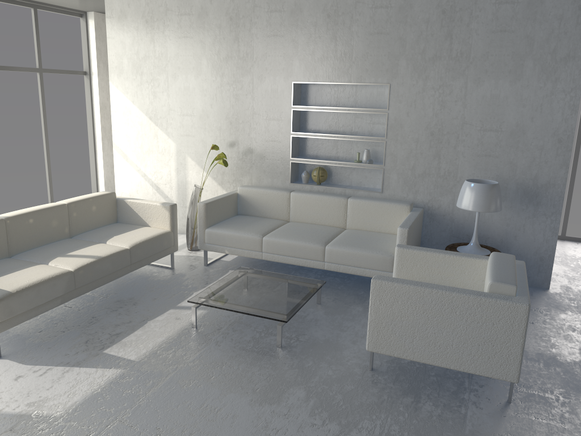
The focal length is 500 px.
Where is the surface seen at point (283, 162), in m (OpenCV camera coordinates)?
(-0.06, -0.56, 5.00)

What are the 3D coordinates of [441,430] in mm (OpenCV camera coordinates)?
(734, 1031, 2442)

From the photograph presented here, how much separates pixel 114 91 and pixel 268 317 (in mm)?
3659

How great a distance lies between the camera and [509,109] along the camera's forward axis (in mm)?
4135

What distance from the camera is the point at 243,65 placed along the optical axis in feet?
16.2

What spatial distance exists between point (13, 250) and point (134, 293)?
915 millimetres

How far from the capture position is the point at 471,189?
3.93 meters

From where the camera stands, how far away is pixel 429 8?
13.8 ft

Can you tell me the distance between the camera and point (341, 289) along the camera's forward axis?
4166 millimetres

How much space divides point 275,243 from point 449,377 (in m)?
1.86

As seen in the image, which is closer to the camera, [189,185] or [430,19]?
[430,19]

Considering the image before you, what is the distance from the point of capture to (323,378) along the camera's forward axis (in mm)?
2856

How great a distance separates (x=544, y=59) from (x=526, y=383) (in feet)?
8.31

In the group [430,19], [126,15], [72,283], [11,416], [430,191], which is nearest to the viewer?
[11,416]

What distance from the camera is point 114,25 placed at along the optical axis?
5.42m

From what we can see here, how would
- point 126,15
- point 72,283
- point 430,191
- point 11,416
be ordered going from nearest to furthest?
point 11,416 → point 72,283 → point 430,191 → point 126,15

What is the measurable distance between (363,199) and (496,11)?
1857 mm

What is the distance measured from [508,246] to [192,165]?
323 cm

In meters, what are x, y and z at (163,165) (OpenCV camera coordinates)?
(-1.41, -0.58, 5.57)

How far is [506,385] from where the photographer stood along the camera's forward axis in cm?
284

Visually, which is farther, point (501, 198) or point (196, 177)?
point (196, 177)

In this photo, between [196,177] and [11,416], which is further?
[196,177]

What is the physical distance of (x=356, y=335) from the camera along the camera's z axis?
3.38 meters
